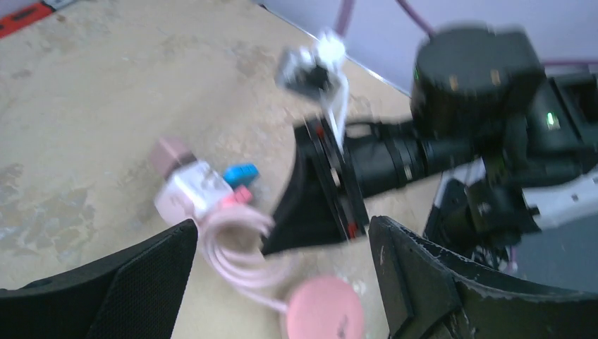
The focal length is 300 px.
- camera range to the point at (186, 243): 134 millimeters
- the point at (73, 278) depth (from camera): 78 millimeters
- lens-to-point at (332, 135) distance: 219 millimeters
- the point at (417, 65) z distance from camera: 181 millimeters
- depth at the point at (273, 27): 615 millimeters
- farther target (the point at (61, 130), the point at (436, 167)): The point at (61, 130)
